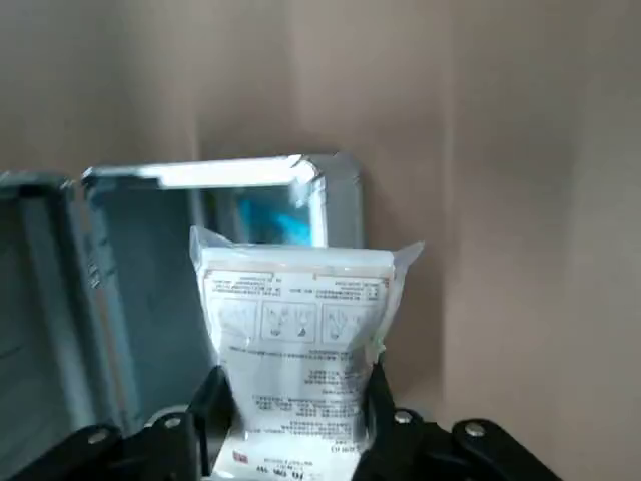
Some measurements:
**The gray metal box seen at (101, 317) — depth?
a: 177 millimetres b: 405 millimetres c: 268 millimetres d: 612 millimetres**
c

